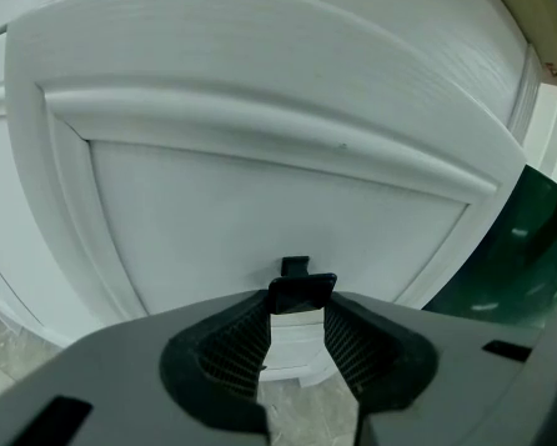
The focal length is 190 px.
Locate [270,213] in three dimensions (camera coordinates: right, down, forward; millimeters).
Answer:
(-4, -5, 94)

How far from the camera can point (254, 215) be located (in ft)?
0.311

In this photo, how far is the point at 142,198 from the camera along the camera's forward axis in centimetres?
8.3

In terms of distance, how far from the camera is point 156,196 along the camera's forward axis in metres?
0.083

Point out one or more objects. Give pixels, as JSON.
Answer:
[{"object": "dark green tub", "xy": [543, 257]}]

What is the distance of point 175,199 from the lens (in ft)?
0.280

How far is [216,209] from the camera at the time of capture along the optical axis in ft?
0.298

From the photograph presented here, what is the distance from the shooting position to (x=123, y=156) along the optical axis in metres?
0.069

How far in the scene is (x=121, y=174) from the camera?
0.074 metres

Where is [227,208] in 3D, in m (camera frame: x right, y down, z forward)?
(-0.025, -0.007, 0.091)

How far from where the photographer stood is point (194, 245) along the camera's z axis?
0.103m
